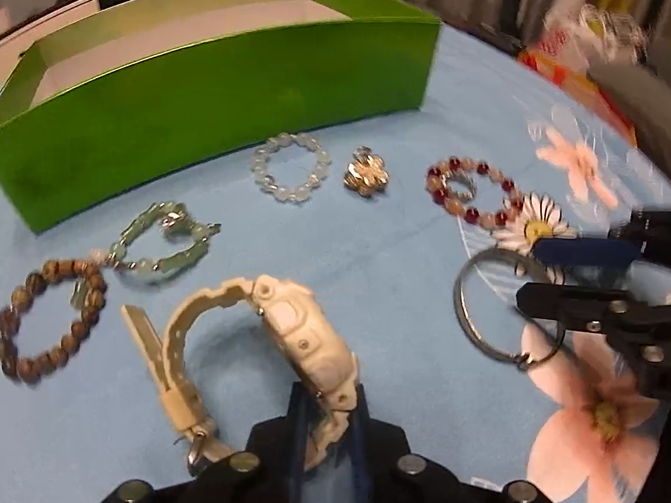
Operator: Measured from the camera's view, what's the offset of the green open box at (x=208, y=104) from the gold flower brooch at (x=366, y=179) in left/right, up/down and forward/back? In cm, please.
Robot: left 8.1 / up 4.0 / back 1.5
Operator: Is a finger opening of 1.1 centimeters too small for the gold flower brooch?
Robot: yes
